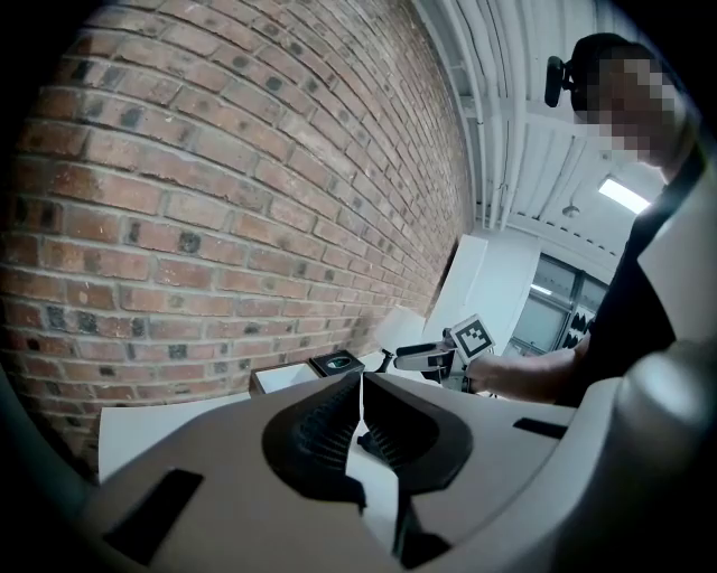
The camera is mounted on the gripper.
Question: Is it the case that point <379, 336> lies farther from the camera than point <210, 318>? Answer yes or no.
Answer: yes

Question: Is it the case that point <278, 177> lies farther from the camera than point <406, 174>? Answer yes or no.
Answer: no

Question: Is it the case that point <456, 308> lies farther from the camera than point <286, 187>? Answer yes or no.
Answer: yes

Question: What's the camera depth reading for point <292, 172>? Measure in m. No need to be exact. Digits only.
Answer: 0.32

